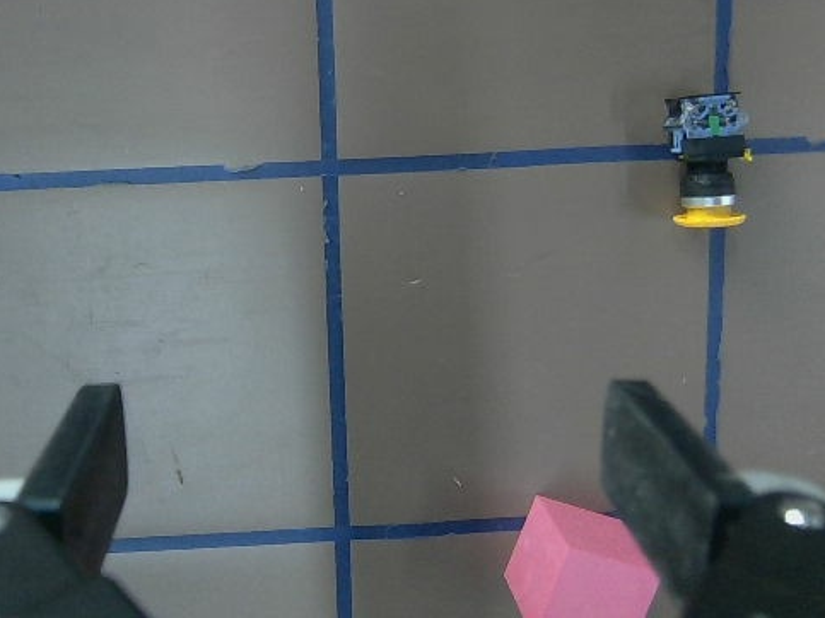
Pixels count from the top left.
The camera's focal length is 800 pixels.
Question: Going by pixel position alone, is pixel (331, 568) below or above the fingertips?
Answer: below

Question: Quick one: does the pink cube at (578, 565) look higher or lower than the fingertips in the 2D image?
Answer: lower

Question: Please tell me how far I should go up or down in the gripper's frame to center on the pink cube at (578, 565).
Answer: down: 22.3 centimetres

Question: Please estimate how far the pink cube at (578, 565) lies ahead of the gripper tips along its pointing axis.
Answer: 25.6 centimetres

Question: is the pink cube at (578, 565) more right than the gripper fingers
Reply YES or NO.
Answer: YES

